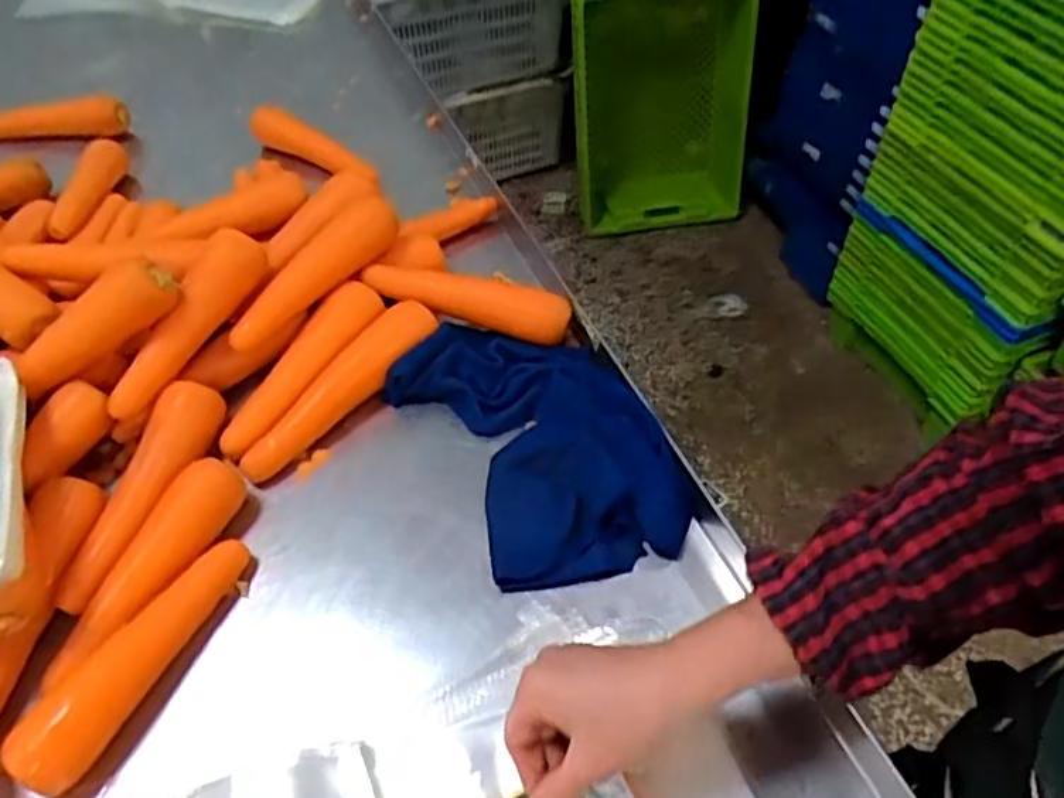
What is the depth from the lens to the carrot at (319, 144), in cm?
92.8
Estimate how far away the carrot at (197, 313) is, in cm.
66.5
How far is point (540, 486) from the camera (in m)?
0.639
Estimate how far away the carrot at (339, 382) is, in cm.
68.5
